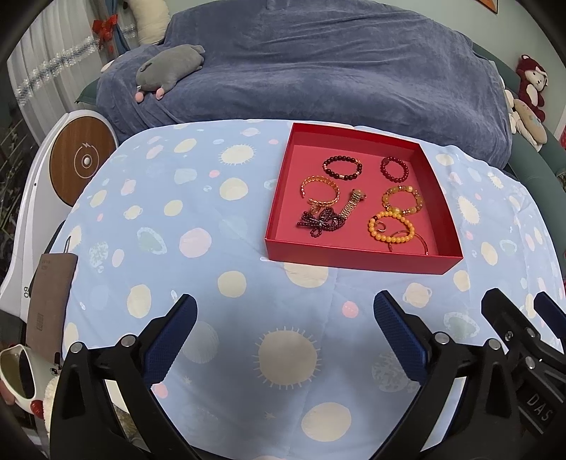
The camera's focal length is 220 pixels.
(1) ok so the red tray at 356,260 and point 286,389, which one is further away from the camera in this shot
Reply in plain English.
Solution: The red tray at 356,260 is deeper.
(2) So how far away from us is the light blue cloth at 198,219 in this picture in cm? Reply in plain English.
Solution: About 29.7 cm from the camera.
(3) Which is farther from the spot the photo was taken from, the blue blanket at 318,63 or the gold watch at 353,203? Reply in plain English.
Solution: My answer is the blue blanket.
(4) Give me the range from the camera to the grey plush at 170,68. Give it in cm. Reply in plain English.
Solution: Approximately 73.4 cm.
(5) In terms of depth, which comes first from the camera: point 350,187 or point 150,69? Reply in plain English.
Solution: The closer one is point 350,187.
